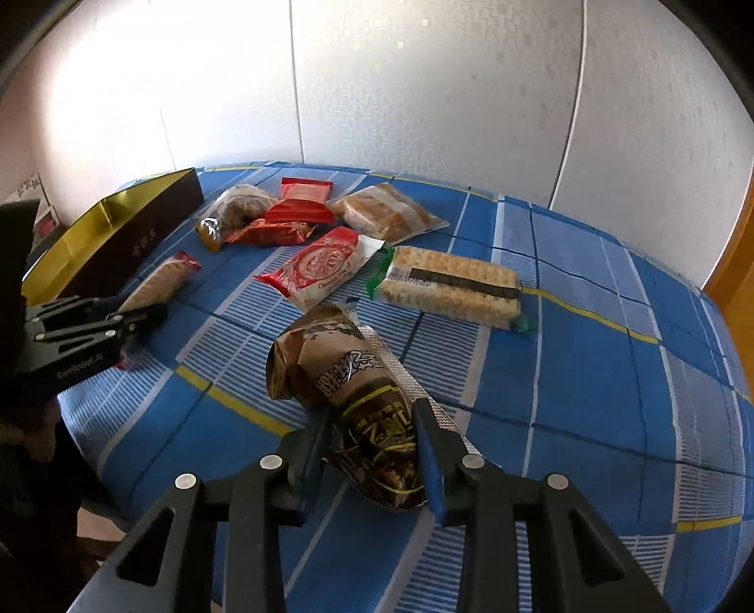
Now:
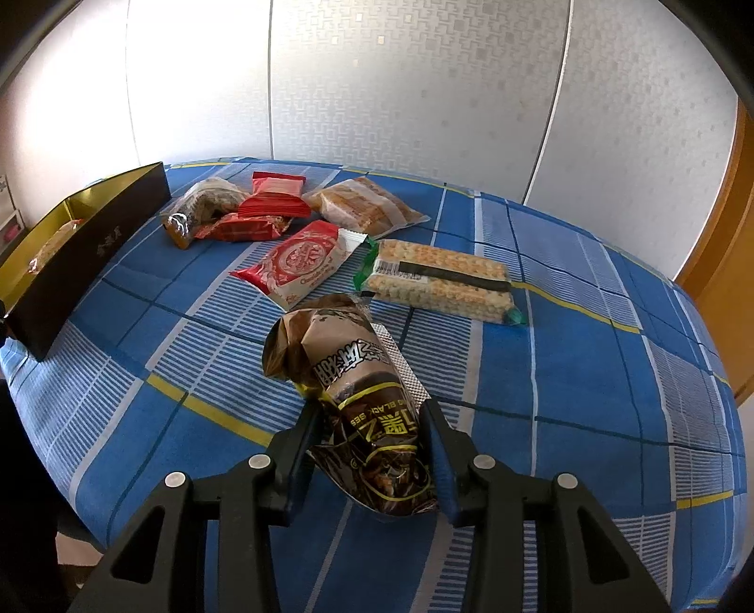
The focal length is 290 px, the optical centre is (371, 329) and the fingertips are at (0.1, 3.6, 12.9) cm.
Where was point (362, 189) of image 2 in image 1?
[383, 196]
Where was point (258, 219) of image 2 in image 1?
[284, 225]
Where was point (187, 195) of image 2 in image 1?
[218, 201]
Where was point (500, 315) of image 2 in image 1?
[507, 321]
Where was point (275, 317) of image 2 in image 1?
[295, 318]
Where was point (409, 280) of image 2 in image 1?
[419, 286]
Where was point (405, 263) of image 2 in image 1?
[416, 270]
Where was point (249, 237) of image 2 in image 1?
[275, 242]
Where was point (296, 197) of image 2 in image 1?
[320, 204]
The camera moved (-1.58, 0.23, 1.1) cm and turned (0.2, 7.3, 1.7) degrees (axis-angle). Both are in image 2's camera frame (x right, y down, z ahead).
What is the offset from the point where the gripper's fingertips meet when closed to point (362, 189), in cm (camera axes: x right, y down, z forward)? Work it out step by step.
In image 1: (383, 196)
Lens distortion: too large to triangulate
Depth by eye ≈ 23.4 cm
Right of the camera ≈ -0.8 cm
Down from the camera ≈ -12.3 cm
From the fingertips = (right, down, depth) − fingertips = (-0.8, -12.3, 23.4) − (0.1, 3.6, 12.9) = (-0.9, -15.9, 10.5) cm
Is that point where the fingertips would close? no
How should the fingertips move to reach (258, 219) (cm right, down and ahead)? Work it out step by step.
In image 1: (284, 225)
Lens distortion: too large to triangulate
Depth by eye ≈ 20.4 cm
Right of the camera ≈ -8.9 cm
Down from the camera ≈ -8.7 cm
From the fingertips = (right, down, depth) − fingertips = (-8.9, -8.7, 20.4) − (0.1, 3.6, 12.9) = (-9.0, -12.3, 7.5) cm
Is that point where the fingertips would close? no
